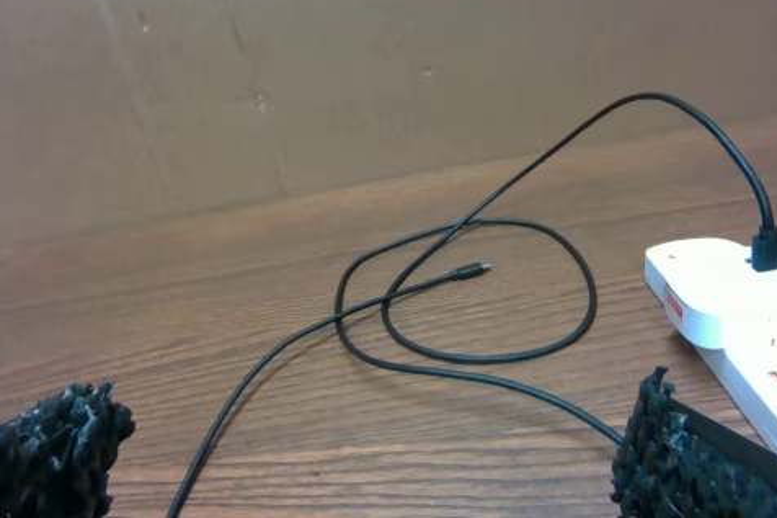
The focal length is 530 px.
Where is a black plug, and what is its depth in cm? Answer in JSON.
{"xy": [768, 241], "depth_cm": 26.8}
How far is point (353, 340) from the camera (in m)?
0.384
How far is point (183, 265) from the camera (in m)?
0.545
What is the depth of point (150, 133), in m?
0.626
